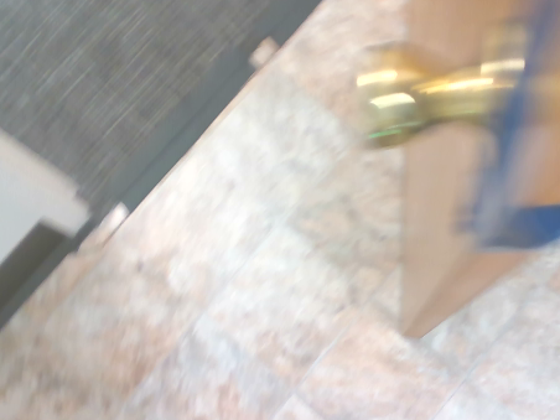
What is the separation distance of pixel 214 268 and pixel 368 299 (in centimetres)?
27.7

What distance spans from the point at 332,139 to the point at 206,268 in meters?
0.326

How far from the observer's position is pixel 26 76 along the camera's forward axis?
4.904 feet

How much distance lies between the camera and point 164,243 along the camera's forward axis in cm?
135.8

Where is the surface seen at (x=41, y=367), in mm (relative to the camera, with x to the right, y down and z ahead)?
(-415, 275, 1334)

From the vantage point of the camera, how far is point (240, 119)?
4.579ft

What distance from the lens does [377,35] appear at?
4.578ft

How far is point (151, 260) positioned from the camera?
53.27 inches

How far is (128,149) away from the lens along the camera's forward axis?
56.71 inches

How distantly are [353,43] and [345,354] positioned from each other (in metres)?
0.571

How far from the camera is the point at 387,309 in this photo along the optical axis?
1.291m

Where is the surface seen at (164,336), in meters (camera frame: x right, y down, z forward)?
(-0.202, 0.221, 1.319)

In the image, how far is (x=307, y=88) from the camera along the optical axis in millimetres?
1393

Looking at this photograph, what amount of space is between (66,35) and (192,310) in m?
0.609
